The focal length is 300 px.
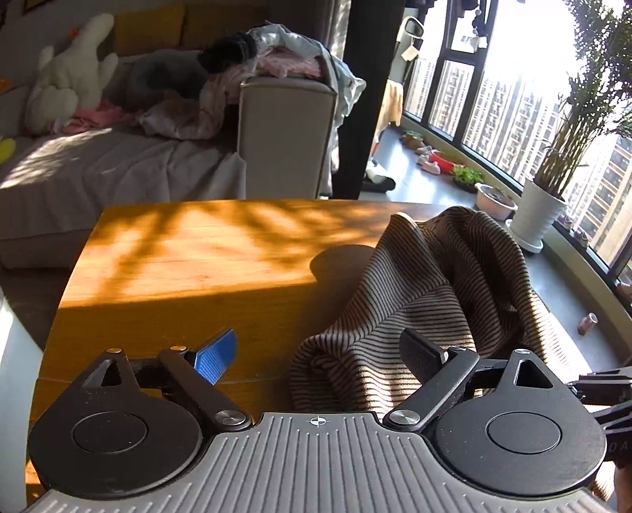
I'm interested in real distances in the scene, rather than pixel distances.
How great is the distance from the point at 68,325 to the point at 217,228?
20.8cm

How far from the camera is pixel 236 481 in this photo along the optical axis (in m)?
0.041

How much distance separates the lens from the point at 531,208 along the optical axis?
1430 mm

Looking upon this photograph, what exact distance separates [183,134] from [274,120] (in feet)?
0.909

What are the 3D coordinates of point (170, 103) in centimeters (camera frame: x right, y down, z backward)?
(-48.7, -52.3, -79.5)

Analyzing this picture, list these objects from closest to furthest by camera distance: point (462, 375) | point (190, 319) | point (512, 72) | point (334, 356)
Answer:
point (462, 375)
point (334, 356)
point (190, 319)
point (512, 72)

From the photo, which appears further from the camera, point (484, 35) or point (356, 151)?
point (484, 35)

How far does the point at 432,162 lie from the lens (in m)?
2.367

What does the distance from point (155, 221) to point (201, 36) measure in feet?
4.020

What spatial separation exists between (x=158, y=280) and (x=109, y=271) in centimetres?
6.4

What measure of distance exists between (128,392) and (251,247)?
269mm

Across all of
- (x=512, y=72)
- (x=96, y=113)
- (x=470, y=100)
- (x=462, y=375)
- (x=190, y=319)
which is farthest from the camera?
(x=470, y=100)

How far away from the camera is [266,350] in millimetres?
230

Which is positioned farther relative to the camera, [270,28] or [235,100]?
[235,100]

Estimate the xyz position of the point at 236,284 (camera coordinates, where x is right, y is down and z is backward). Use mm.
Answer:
(-78, 23, -279)

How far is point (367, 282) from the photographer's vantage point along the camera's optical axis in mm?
240

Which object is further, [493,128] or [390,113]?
[493,128]

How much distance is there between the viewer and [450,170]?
2283mm

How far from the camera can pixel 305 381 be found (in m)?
0.208

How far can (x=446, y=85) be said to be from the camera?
262.1 centimetres

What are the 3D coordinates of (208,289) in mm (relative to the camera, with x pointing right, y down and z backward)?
(-102, 28, -267)

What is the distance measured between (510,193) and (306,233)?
7.416 ft

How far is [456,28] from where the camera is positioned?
85.49 inches
